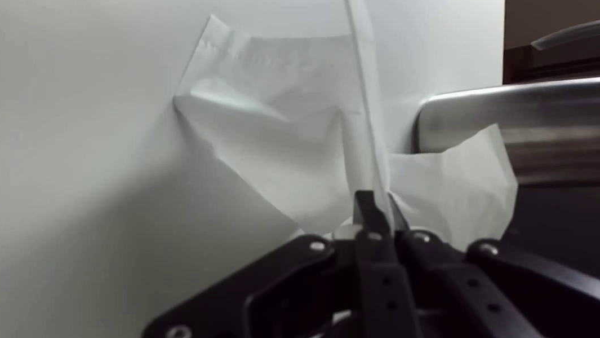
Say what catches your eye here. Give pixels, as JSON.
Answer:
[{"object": "tissue", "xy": [288, 134]}]

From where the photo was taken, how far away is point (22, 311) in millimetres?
178

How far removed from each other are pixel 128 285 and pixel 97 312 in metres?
0.018

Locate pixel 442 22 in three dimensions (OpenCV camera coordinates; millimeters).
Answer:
(153, -158, 447)

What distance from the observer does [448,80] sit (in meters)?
0.458

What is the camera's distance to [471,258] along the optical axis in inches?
4.73

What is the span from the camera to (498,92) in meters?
0.376

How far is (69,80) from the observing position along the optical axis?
0.632 ft

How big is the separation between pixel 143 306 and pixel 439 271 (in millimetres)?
168

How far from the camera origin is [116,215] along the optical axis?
8.13 inches

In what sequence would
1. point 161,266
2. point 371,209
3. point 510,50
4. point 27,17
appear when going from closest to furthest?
point 371,209 → point 27,17 → point 161,266 → point 510,50

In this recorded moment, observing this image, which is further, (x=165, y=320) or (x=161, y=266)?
(x=161, y=266)

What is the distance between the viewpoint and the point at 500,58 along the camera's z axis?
0.572 m

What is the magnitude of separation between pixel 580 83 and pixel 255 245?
0.951ft

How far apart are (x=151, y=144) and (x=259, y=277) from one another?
0.140m

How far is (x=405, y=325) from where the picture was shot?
8.0 centimetres

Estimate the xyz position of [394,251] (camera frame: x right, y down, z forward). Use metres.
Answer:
(0.027, 0.024, 0.120)

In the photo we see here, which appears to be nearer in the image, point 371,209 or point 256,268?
point 256,268
